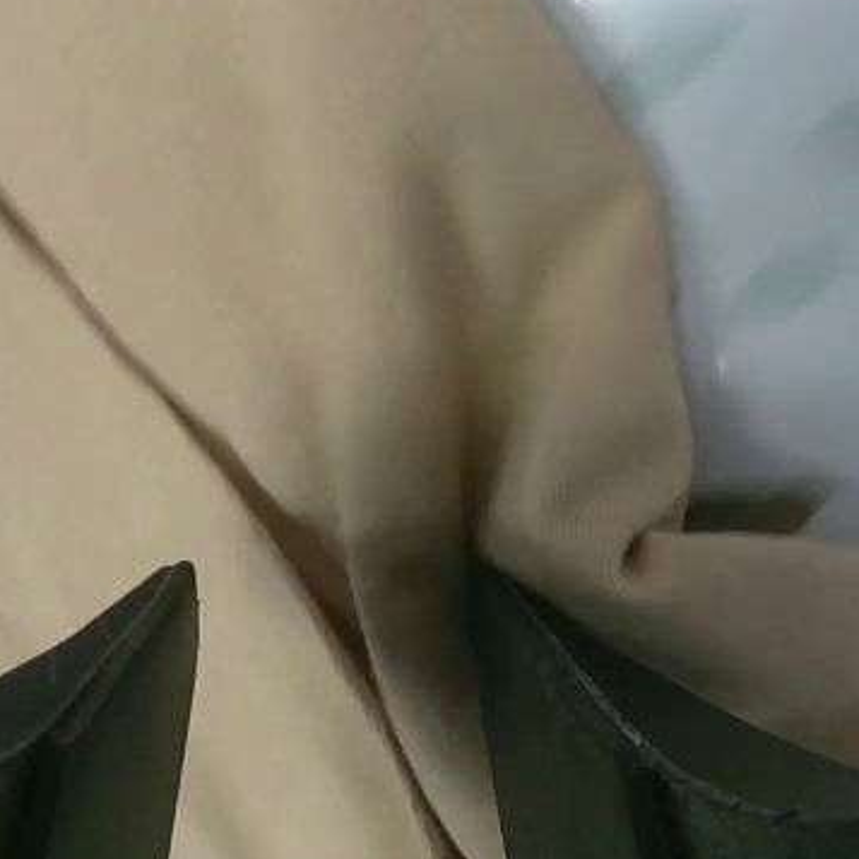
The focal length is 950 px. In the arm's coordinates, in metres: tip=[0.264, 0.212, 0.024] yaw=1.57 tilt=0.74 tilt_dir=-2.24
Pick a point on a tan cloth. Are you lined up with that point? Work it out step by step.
Tan cloth: pixel (285, 123)
Spot straight below the gripper: (345, 583)
Gap right in the image ~ -0.012 m
Gap up in the image ~ 0.068 m
Image right, in the arm's axes = (cos(yaw), sin(yaw)) = (cos(1.57), sin(1.57)) = (0.001, 1.000)
Image up, in the arm's axes = (-sin(yaw), cos(yaw)) = (-1.000, 0.001)
Move = gap right * image right + gap up * image up = -0.012 * (0.001, 1.000) + 0.068 * (-1.000, 0.001) = (-0.068, -0.012) m
Goal = tip + move = (0.264, 0.212) + (-0.068, -0.012) = (0.196, 0.200) m
Length of the move = sqrt((-0.068)**2 + (-0.012)**2) = 0.069 m
Lined up (within 0.02 m)? 0.069 >= 0.02, so no
